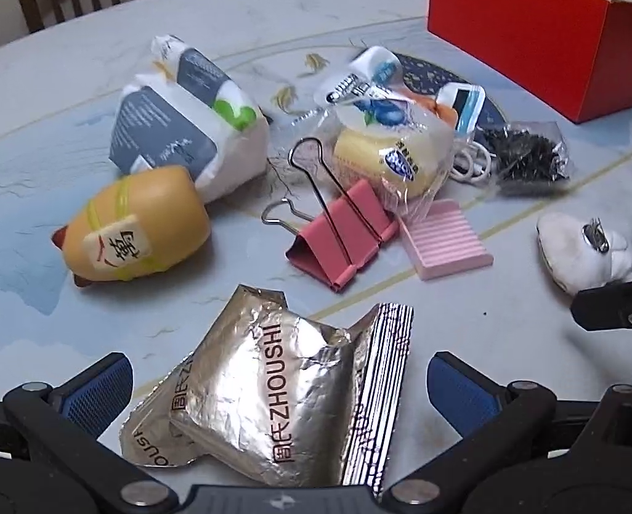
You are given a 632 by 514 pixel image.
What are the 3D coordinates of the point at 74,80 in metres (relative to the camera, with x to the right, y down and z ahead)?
(-0.239, -0.177, 0.392)

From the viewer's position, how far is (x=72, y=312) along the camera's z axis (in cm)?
21.0

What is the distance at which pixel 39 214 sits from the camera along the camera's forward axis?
0.260 m

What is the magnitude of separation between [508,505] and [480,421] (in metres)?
0.053

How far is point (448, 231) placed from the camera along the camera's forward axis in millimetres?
240

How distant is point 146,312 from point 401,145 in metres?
0.150

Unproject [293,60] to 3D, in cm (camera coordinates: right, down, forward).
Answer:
(-1.8, -17.7, 39.1)

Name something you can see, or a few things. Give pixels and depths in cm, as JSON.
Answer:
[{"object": "pink binder clip", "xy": [342, 231], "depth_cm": 22.0}, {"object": "yellow squishy toy", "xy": [138, 222], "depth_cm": 19.1}, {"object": "silver foil snack packet", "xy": [286, 391], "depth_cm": 14.2}, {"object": "tissue pack", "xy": [188, 120], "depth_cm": 24.5}, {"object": "pink ridged tray", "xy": [446, 240], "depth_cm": 23.6}, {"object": "wrapped cake", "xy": [391, 145], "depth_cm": 22.5}]

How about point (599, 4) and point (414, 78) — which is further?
point (414, 78)

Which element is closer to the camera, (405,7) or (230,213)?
(230,213)

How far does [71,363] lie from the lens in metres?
0.190

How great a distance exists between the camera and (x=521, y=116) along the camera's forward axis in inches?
12.94

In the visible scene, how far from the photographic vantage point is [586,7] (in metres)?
0.262

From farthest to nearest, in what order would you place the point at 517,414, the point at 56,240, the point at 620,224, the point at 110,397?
the point at 620,224, the point at 56,240, the point at 110,397, the point at 517,414

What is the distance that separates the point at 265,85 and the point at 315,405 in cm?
28.9

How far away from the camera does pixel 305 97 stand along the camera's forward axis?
34.4 centimetres

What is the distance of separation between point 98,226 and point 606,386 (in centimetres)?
24.5

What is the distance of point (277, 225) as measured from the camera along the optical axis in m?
0.248
